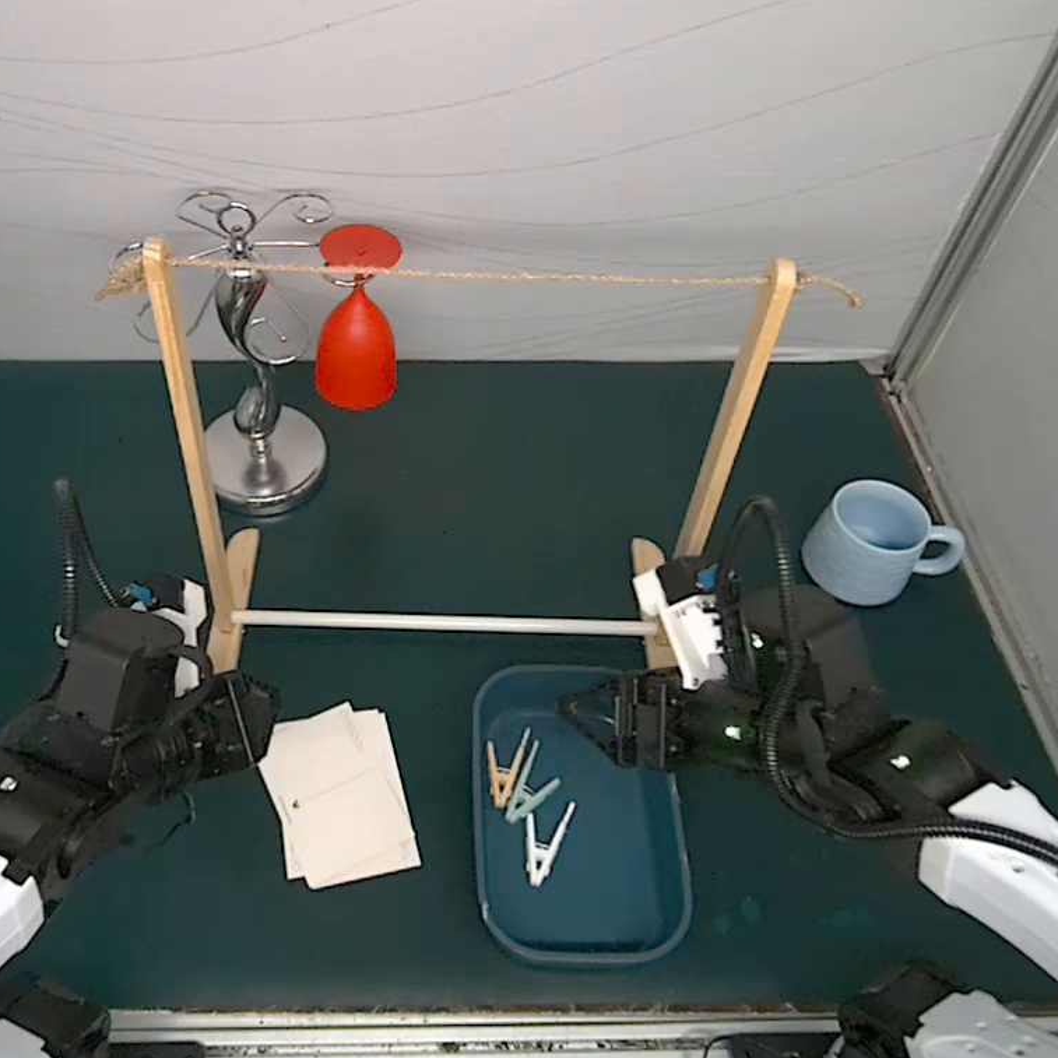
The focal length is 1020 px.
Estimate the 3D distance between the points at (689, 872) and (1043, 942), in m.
0.31
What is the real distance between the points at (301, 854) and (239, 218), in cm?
54.8
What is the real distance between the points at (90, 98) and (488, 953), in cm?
83.7
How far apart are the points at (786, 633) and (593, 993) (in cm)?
37.4
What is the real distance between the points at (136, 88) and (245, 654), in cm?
55.5
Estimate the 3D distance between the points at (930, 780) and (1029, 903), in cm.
7.7
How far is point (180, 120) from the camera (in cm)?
101.1
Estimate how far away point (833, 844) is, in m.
0.58
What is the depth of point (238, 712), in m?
0.69
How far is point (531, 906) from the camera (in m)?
0.83
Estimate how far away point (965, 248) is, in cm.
112.2
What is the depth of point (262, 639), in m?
1.01
